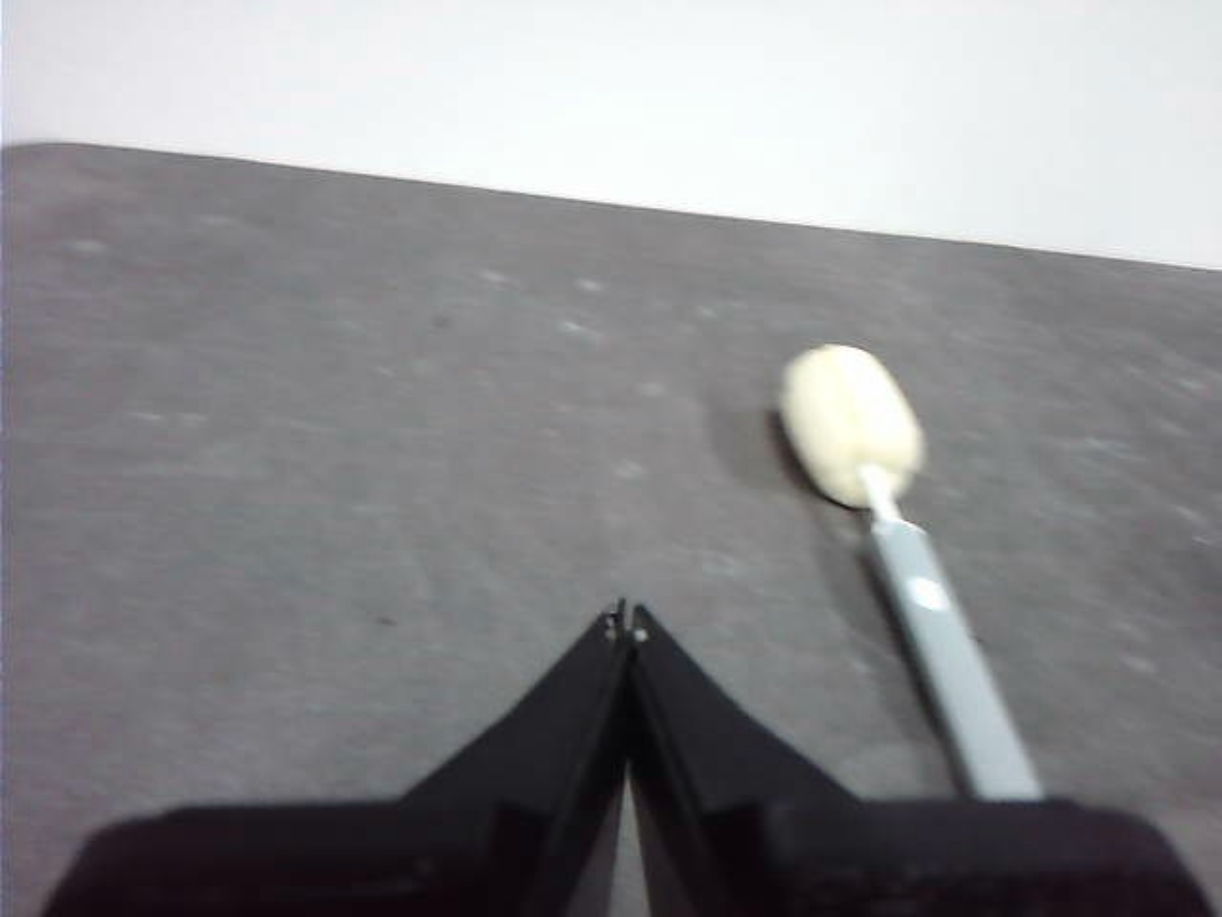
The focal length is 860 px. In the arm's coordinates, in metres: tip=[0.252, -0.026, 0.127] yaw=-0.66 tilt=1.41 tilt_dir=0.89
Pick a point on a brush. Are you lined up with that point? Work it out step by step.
Brush: pixel (898, 537)
Spot straight below the gripper: below the picture
Gap right in the picture ~ 0.122 m
Gap up in the picture ~ 0.178 m
Picture right, in the arm's axes = (cos(yaw), sin(yaw)) = (cos(-0.66), sin(-0.66)) = (0.790, -0.613)
Picture up, in the arm's axes = (-sin(yaw), cos(yaw)) = (0.613, 0.790)
Move = gap right * picture right + gap up * picture up = 0.122 * (0.790, -0.613) + 0.178 * (0.613, 0.790) = (0.205, 0.066) m
Goal = tip + move = (0.252, -0.026) + (0.205, 0.066) = (0.457, 0.040) m
Distance to move = sqrt(0.205**2 + 0.066**2) = 0.215 m
Lined up (within 0.02 m)? 0.215 >= 0.02, so no
